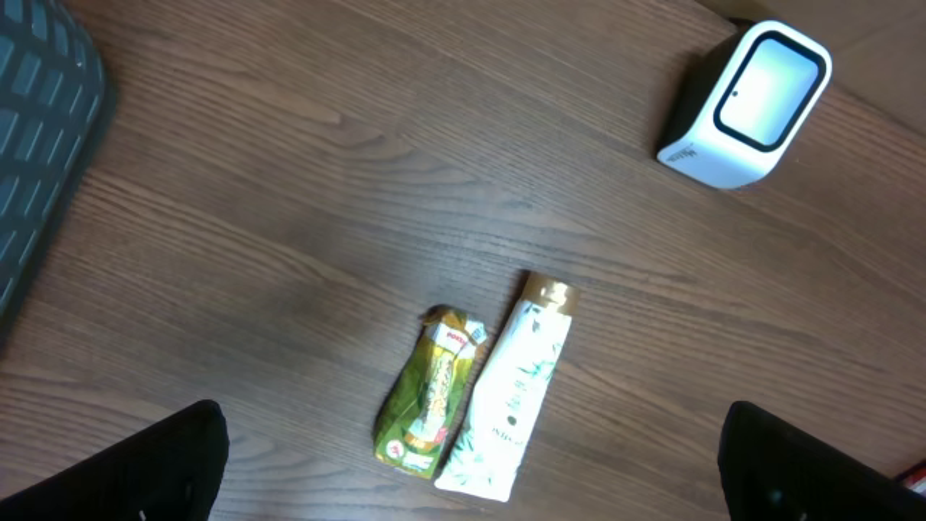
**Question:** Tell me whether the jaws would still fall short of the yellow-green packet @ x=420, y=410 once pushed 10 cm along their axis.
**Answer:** Yes.

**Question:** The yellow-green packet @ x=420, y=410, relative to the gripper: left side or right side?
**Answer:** Left, as far as I can tell.

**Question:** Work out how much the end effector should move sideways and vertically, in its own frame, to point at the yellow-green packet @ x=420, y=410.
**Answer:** Go 3.7 cm to the left and 20.1 cm down.

